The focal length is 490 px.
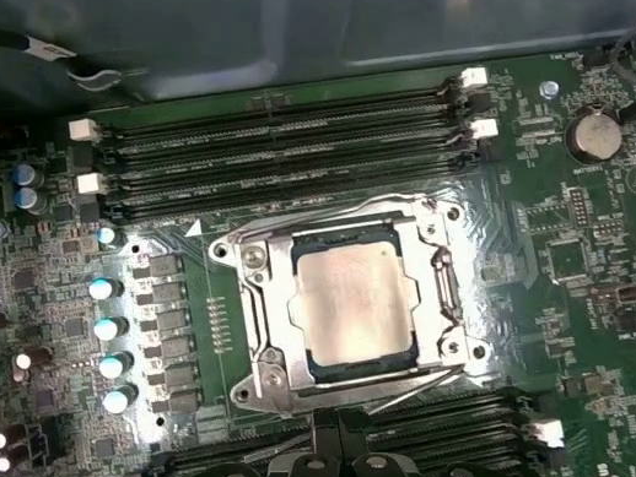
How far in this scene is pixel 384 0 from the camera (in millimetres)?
154

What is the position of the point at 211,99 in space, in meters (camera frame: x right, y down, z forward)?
(-0.042, -0.055, 0.194)

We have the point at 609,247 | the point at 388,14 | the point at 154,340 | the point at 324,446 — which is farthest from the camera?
the point at 609,247

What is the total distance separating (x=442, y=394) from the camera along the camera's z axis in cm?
19.1

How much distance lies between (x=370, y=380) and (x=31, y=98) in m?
0.163

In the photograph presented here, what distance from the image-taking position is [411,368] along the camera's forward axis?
187 mm

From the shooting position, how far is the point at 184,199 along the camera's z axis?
0.614ft

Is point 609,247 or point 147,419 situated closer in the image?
point 147,419

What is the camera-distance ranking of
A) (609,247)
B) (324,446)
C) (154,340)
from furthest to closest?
(609,247) > (154,340) > (324,446)

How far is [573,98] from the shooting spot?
21.0cm

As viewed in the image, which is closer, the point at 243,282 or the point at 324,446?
the point at 324,446

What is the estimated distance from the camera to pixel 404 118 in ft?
0.651

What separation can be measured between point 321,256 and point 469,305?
64 millimetres

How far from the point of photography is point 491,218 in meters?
0.201

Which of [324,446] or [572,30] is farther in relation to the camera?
[572,30]

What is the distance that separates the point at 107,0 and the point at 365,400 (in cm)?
15.8

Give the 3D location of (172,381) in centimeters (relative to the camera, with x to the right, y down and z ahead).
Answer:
(-5.3, 5.3, 17.6)

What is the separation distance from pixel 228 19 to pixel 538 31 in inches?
4.85

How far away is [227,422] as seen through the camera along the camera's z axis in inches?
7.19

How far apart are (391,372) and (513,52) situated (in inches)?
5.60

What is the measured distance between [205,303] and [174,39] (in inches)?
3.73

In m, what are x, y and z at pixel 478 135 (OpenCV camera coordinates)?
(0.061, -0.039, 0.186)

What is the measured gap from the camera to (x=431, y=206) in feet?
0.642
